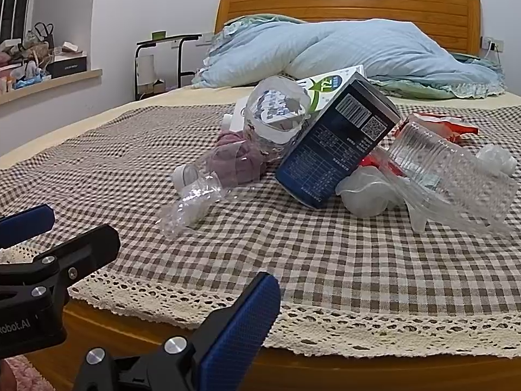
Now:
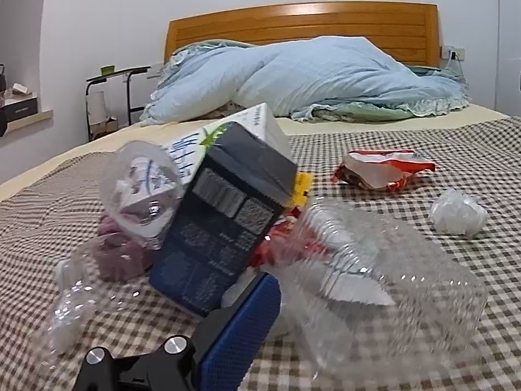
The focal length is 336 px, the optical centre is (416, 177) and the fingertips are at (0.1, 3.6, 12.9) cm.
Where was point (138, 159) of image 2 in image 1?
[273, 90]
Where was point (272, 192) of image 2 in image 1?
[389, 113]
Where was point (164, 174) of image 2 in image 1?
[285, 105]
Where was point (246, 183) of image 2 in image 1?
[373, 105]
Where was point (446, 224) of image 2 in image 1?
[486, 166]
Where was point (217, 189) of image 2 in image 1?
[353, 108]
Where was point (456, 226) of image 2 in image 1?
[494, 168]
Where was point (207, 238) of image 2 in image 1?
[336, 141]
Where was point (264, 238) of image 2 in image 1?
[376, 144]
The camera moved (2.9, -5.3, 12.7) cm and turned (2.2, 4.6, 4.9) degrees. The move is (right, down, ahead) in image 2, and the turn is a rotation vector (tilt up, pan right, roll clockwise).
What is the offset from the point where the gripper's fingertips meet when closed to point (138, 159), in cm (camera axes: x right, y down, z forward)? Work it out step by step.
Same point in image 1: (273, 90)
Lens distortion: too large to triangulate
Depth ≈ 19.1 cm
Right of the camera ≈ -21.3 cm
Down from the camera ≈ -1.3 cm
From the fingertips = (right, down, depth) - fingertips = (-21.3, -1.3, 19.1) - (0.1, 3.6, 12.9) = (-21.4, -4.9, 6.2) cm
Between the fingers? no
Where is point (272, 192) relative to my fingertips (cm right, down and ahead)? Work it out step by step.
Same point in image 1: (389, 113)
Lens distortion: too large to triangulate
Depth ≈ 18.7 cm
Right of the camera ≈ -8.6 cm
Down from the camera ≈ 0.9 cm
From the fingertips = (right, down, depth) - fingertips = (-8.6, 0.9, 18.7) - (0.1, 3.6, 12.9) = (-8.7, -2.7, 5.8) cm
Between the fingers? no
